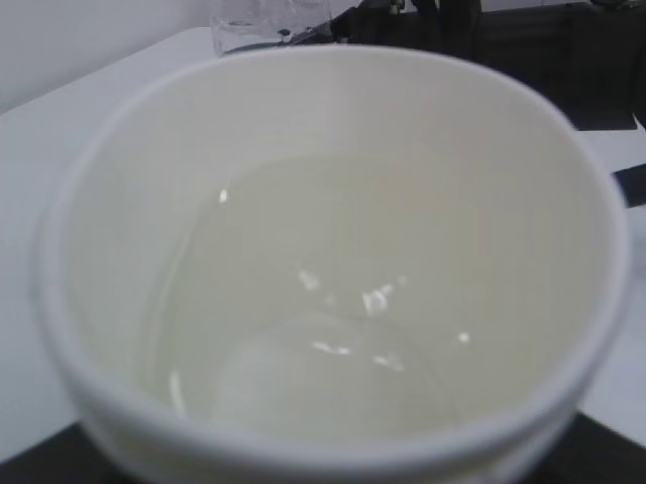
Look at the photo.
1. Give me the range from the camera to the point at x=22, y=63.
43.4 cm
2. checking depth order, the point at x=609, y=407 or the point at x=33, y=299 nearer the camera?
the point at x=609, y=407
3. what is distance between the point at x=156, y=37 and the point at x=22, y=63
17.8 cm
